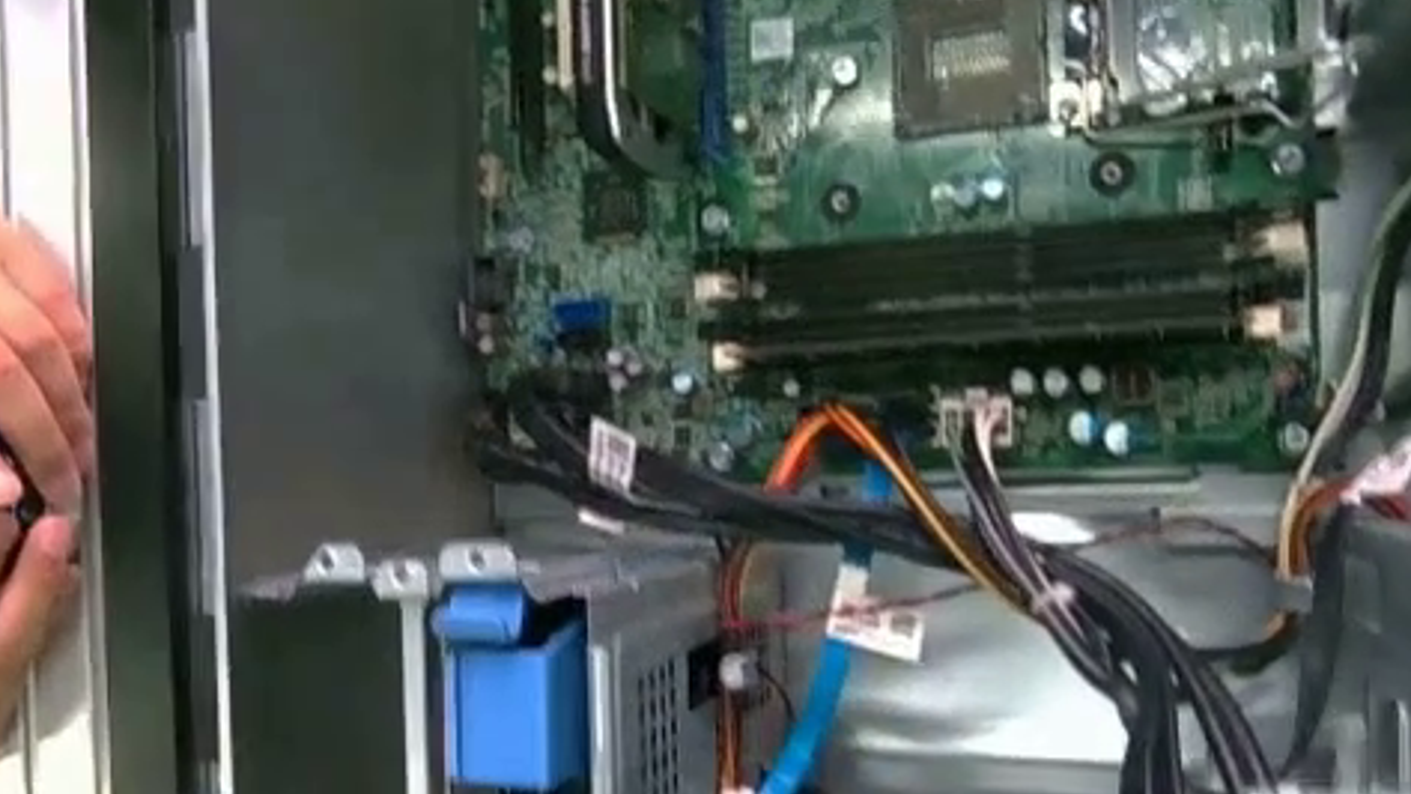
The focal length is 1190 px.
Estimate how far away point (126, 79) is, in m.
0.243
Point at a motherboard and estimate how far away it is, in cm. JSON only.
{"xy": [899, 99], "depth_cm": 34.0}
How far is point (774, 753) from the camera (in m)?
0.327
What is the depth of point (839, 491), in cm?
33.0
